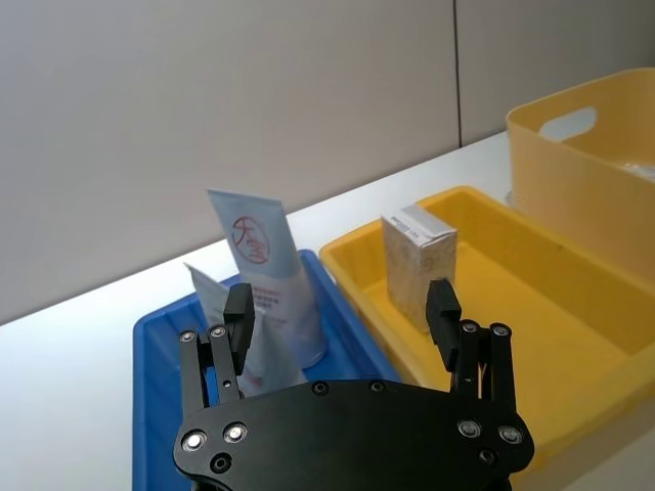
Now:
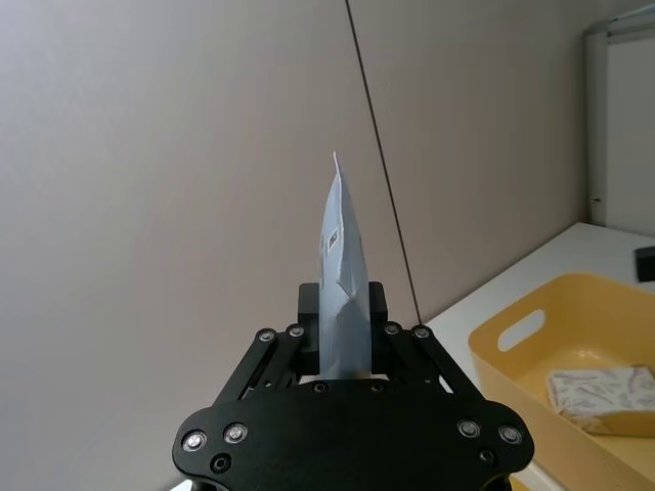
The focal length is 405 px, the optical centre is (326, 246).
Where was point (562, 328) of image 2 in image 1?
[611, 136]
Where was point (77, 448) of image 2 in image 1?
[129, 176]
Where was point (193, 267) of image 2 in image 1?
[242, 14]
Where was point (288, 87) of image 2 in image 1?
out of view
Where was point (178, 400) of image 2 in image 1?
[219, 156]
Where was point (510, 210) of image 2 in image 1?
[584, 35]
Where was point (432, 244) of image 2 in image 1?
[488, 56]
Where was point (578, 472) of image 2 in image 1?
[591, 218]
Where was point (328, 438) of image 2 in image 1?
on the gripper
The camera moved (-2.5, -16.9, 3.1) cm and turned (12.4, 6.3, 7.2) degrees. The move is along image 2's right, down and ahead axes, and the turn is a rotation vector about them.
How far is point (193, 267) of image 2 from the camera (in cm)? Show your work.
Match in image 1: (242, 14)
Lens distortion: small
Corrected for the turn = (242, 14) rotated by (-12.4, -6.3, -7.2) degrees = (182, 128)
Disparity in y = 128 - 267 = -139 px
Pixels from centre = 128 - 246 = -118 px
Depth = (focal length × move down - pixels from centre × move ahead) / disparity = (405 × (-16.9) - (-118) × 3.1) / (-139) = (-6844.5 - (-365.8)) / (-139) = -6478.7 / (-139) = 46.6 cm
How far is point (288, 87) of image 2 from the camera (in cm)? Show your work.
Match in image 1: out of view, so can't triangulate
Estimated depth ≈ 45.5 cm
